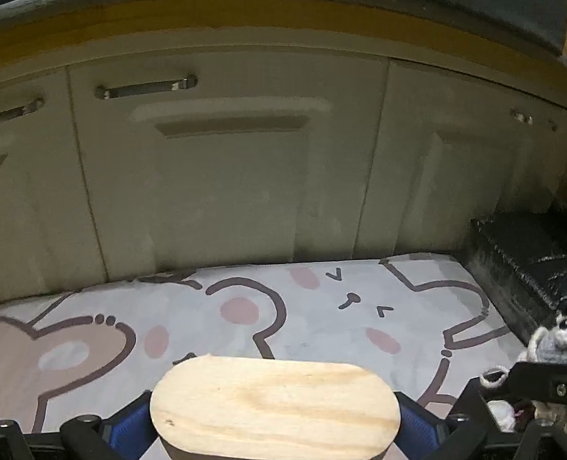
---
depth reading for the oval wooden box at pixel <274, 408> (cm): 12.0
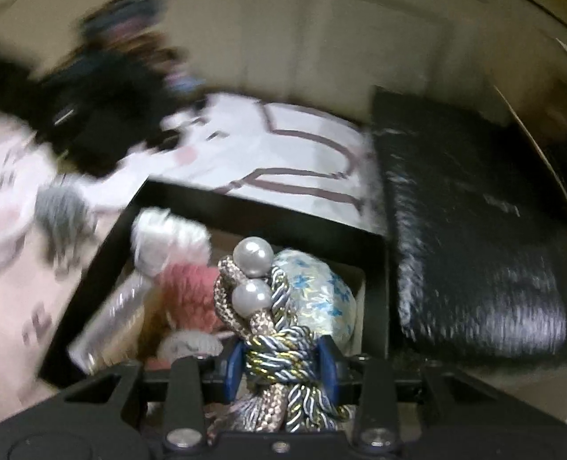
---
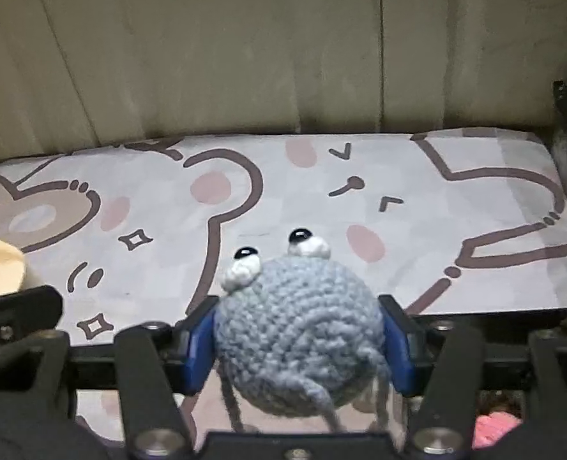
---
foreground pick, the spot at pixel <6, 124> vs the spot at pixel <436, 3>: spot at pixel <436, 3>
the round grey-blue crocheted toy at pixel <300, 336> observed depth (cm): 10.9
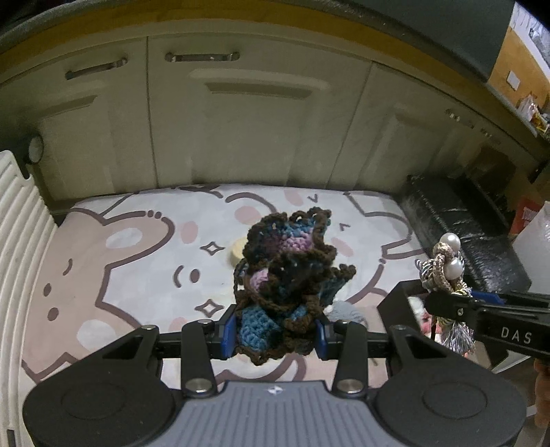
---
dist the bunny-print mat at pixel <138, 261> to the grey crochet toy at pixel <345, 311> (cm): 30.0
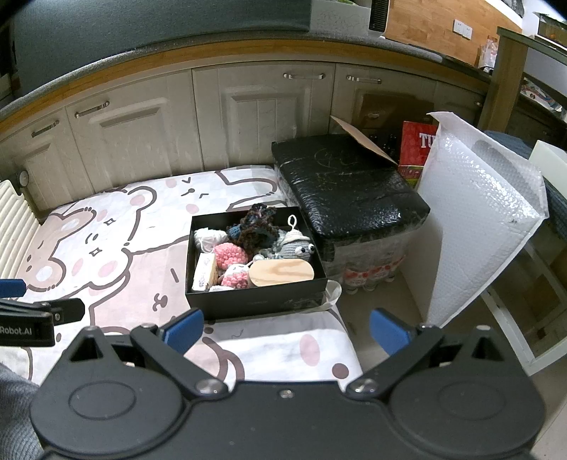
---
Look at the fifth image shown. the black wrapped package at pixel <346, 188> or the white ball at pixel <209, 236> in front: white ball
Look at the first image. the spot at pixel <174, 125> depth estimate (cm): 39.4
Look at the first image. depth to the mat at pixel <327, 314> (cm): 45.1
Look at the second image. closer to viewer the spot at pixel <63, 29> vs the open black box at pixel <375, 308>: open black box at pixel <375, 308>
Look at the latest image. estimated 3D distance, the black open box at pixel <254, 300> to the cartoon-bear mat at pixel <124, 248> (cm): 32.5
